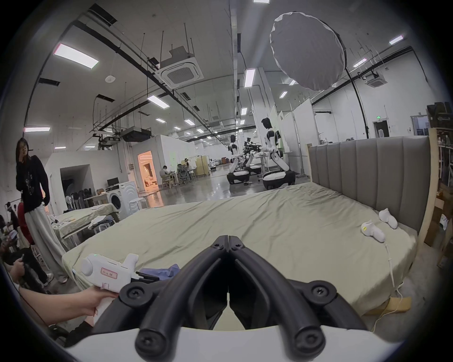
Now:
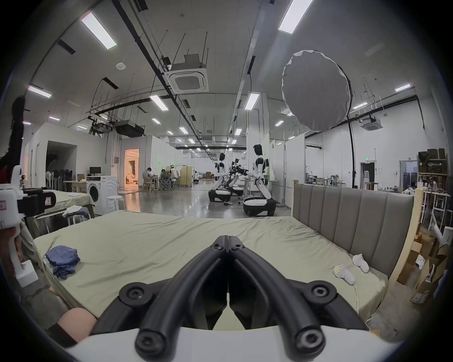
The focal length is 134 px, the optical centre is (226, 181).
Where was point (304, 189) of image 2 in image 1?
[318, 150]
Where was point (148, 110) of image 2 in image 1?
[150, 112]
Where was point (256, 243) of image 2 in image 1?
[278, 212]
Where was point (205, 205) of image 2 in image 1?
[226, 189]
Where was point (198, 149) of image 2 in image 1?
[209, 137]
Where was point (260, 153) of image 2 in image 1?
[270, 126]
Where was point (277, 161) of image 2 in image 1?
[289, 132]
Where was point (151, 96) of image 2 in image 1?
[149, 98]
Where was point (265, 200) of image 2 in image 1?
[284, 172]
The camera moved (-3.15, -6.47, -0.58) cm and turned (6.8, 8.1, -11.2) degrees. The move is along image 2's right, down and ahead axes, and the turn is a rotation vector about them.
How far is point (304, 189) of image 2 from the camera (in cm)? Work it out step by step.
Same point in image 1: (318, 150)
Lens distortion: too large to triangulate
Depth by eye ≈ 105.4 cm
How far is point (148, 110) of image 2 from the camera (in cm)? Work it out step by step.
Same point in image 1: (150, 112)
Lens distortion: too large to triangulate
Depth by eye ≈ 688.2 cm
